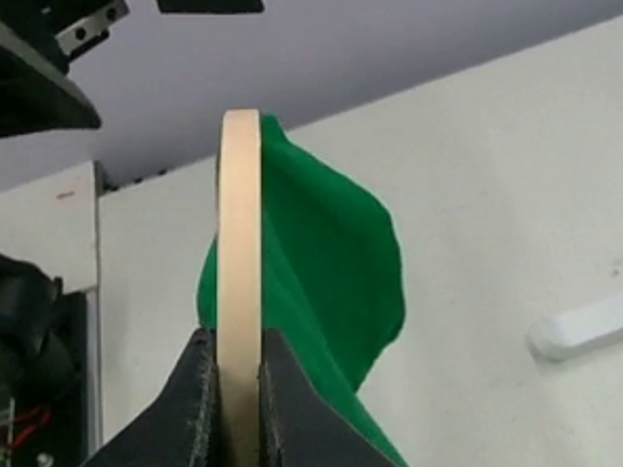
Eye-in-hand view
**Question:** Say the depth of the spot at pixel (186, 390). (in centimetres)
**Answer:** ~11 cm

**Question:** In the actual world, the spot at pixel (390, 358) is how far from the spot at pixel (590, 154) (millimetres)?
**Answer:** ~277 mm

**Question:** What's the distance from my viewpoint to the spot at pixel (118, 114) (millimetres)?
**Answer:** ~913 mm

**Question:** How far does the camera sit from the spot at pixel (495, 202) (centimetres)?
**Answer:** ~78 cm

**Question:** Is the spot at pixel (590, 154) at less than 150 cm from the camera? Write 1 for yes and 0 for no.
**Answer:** 1

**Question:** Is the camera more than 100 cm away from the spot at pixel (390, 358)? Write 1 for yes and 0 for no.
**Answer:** 0

